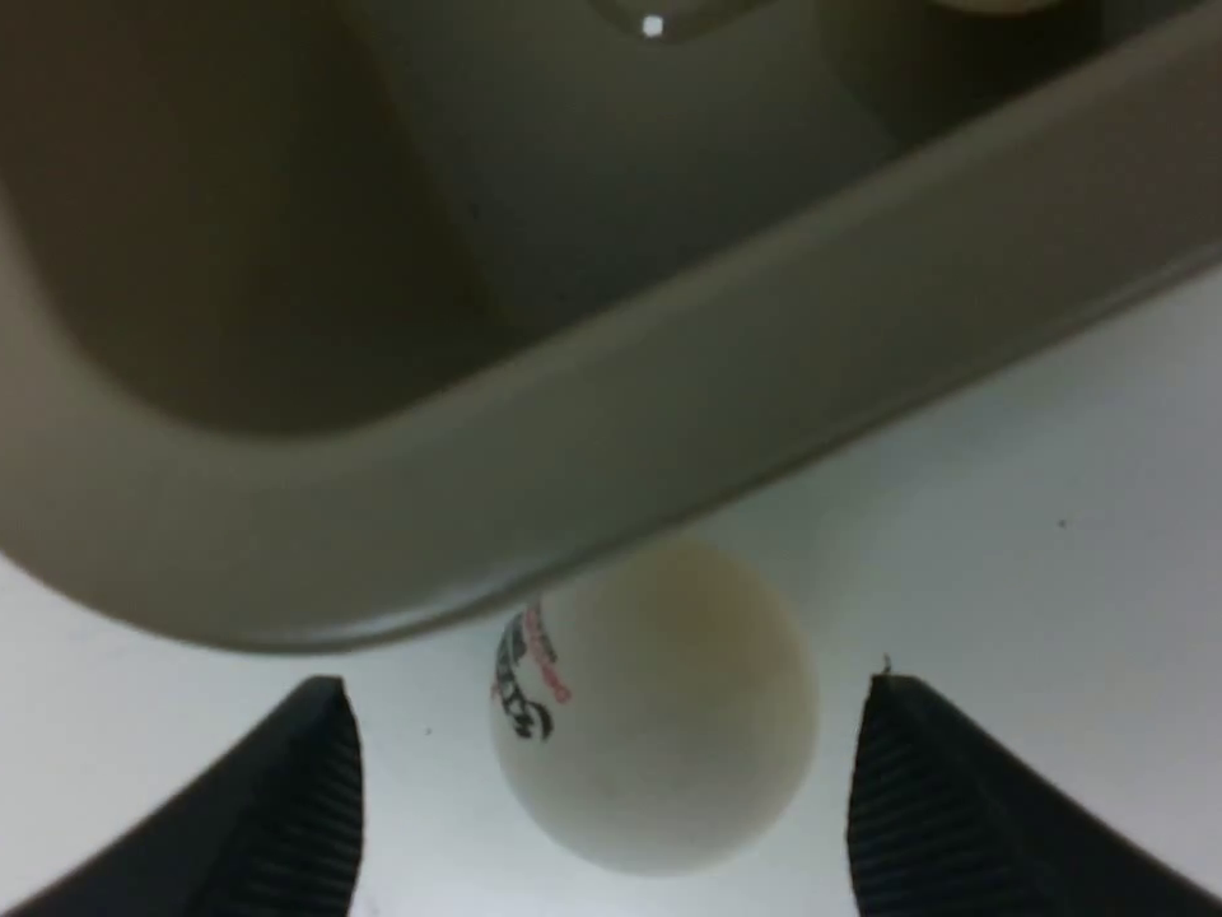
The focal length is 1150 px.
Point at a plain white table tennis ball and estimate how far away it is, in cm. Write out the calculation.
Pixel: (652, 685)
Edge pixels: (512, 787), (802, 642)
Size in pixels = sqrt((802 - 512)**2 + (787 - 642)**2) = 324 px
True size ~ 3.7 cm
Distance = focal length * true size / size in pixels = 1150 * 3.7 / 324 = 13.1 cm
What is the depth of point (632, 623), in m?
0.13
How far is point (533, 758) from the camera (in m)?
0.13
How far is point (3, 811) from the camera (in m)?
0.17
